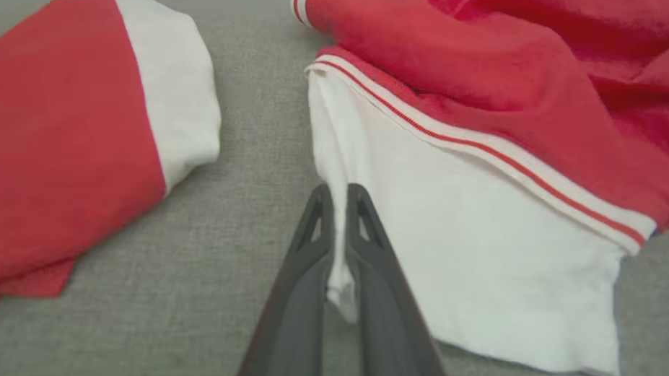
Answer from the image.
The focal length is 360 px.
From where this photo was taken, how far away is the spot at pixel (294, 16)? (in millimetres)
around 252 millimetres

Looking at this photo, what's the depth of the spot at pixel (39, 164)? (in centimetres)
around 12.4 centimetres

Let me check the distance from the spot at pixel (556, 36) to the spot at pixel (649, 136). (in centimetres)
around 6.8 centimetres

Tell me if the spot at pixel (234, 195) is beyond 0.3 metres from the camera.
no

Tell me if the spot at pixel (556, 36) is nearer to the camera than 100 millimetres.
no

